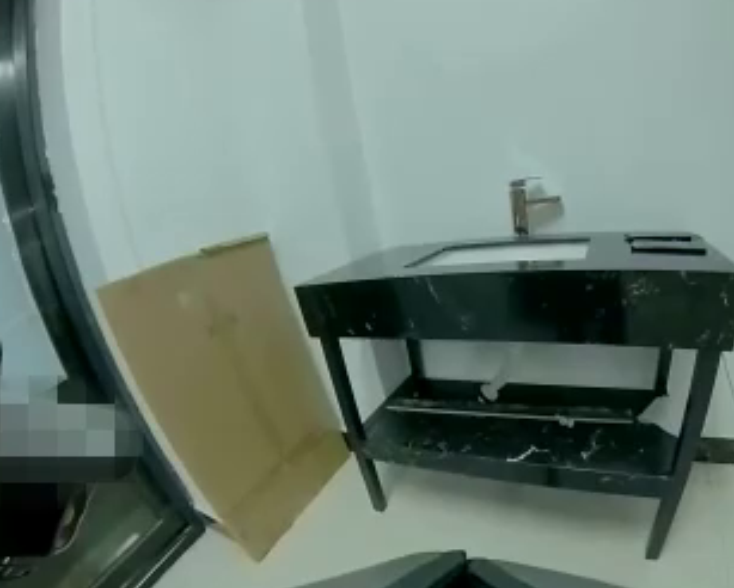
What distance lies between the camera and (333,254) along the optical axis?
1260mm

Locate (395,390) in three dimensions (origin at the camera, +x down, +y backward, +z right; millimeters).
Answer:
(359, -1329, 99)

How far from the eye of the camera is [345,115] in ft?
4.073

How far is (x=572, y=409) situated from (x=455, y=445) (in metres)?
0.370

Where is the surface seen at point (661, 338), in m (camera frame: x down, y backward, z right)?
(0.056, -0.496, 0.510)

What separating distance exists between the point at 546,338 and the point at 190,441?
103.1 centimetres

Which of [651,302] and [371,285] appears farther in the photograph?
[371,285]

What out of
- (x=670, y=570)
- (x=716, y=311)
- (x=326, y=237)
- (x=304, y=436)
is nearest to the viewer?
(x=716, y=311)

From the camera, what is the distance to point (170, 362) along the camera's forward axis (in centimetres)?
103.5

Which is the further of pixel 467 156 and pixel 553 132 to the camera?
pixel 467 156

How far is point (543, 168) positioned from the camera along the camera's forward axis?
3.235 ft

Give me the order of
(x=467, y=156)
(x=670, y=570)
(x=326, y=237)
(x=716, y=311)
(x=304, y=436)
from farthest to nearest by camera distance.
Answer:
1. (x=304, y=436)
2. (x=326, y=237)
3. (x=467, y=156)
4. (x=670, y=570)
5. (x=716, y=311)

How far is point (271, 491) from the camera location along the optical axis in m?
1.209

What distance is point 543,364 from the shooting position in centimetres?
112.4

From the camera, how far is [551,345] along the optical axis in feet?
3.594

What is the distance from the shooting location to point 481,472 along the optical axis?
0.840 meters

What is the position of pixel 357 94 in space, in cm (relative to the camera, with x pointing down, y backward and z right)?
(-69.6, -126.5, -5.8)

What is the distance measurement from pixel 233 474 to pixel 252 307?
22.00 inches

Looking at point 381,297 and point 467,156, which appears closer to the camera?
point 381,297

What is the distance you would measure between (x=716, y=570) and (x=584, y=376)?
75.2 cm

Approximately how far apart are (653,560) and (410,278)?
40.80 inches

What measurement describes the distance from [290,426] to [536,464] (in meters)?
0.924

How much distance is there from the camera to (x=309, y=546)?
110.9cm
